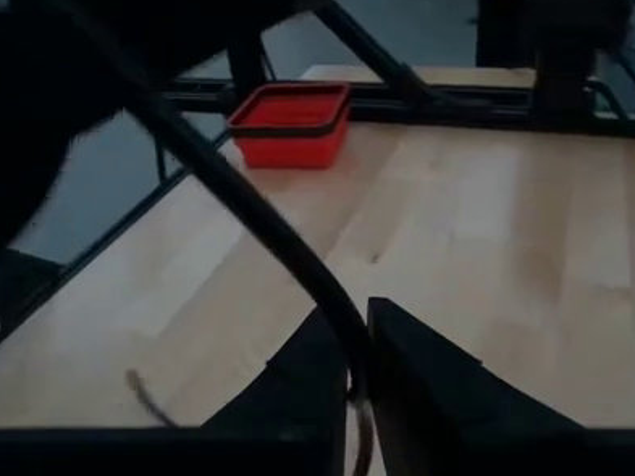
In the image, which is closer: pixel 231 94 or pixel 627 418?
pixel 627 418

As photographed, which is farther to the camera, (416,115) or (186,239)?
(416,115)

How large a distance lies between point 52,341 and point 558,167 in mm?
448

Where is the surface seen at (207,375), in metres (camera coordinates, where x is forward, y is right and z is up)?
(0.337, -0.071, -0.088)

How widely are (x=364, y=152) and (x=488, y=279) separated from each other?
8.83 inches

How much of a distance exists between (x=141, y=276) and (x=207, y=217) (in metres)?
0.090

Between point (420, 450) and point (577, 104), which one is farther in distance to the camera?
point (577, 104)

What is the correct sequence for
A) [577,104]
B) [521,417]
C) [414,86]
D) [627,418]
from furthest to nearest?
[414,86] → [577,104] → [627,418] → [521,417]

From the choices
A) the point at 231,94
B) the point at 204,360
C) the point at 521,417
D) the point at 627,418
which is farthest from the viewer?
the point at 231,94

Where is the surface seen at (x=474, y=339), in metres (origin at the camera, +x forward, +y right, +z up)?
(0.334, 0.099, -0.064)

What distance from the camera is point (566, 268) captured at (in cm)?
37.5

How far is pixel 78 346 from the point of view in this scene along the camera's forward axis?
37.2 cm

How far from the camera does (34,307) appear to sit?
1.346 feet

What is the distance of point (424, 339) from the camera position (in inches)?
3.34

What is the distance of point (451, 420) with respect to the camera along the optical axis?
0.061m

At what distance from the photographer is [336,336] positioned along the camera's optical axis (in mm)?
88

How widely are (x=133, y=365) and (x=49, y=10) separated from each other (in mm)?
315

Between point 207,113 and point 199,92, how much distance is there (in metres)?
0.040

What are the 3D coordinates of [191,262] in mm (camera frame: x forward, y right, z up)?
(435, -105, -20)

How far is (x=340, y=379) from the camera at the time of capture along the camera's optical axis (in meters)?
0.071

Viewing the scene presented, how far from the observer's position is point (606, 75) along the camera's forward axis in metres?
0.507

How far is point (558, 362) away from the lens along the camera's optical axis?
0.311 meters

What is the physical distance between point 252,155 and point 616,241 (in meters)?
0.337
